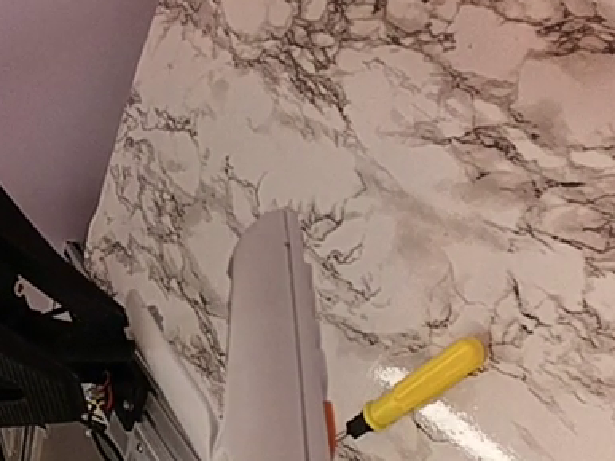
Comparing the spot at [18, 220] and the spot at [141, 152], the more distant object is the spot at [141, 152].
The distance of the spot at [376, 118] from the spot at [434, 192] is about 7 cm.
Seen from the camera, the spot at [376, 118] lies at a depth of 35 cm.
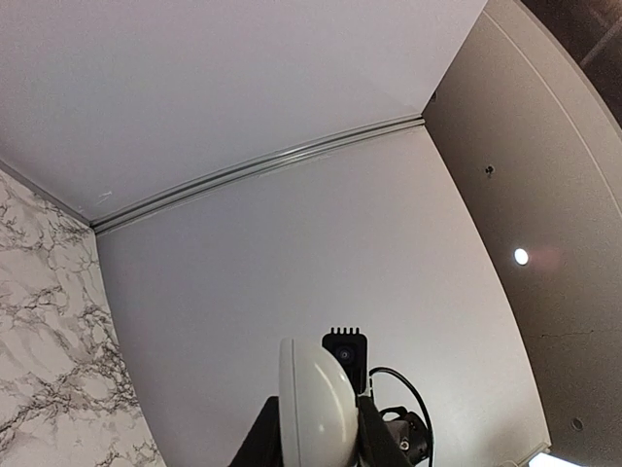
Comparing the spot at [539, 59] and the spot at [523, 270], the more distant object is the spot at [523, 270].
The distance of the spot at [376, 120] from the spot at [539, 59] is about 125 cm.
Seen from the camera, the spot at [376, 120] lies at a depth of 85 cm.
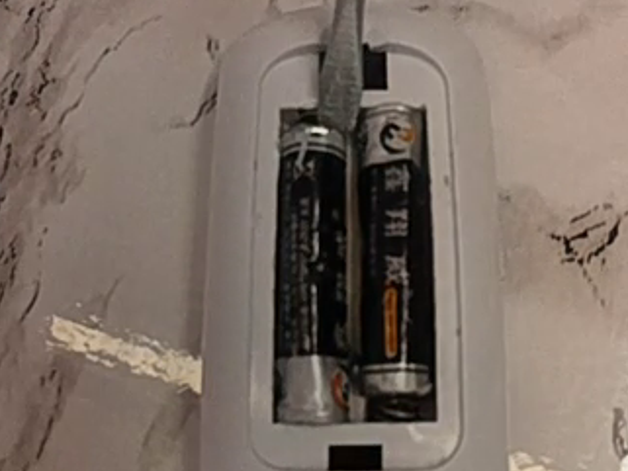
The distance of the spot at [49, 14] from the spot at [249, 45] is about 6 cm.
Seen from the camera, the spot at [372, 341] lies at a depth of 9 cm.
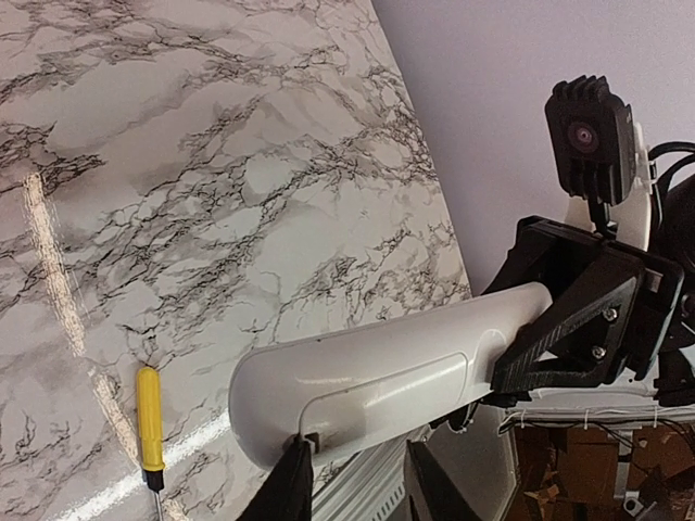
The distance of the spot at [465, 420] from the spot at [642, 202] is about 57 cm.
Seen from the camera, the spot at [642, 202] lies at a depth of 14 cm.
